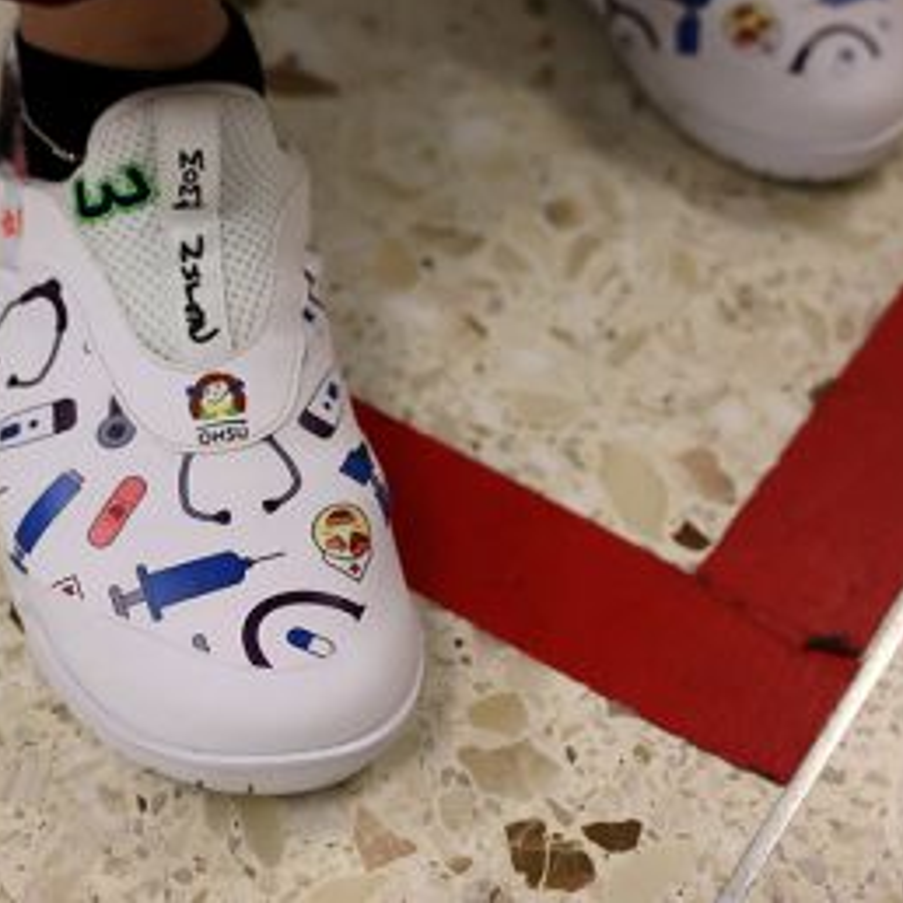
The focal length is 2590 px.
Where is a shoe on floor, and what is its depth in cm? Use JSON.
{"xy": [187, 456], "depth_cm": 63.6}
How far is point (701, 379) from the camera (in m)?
0.726
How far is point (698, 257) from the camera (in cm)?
75.7
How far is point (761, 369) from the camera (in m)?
0.731
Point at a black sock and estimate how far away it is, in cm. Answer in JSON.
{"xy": [99, 89], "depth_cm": 66.4}
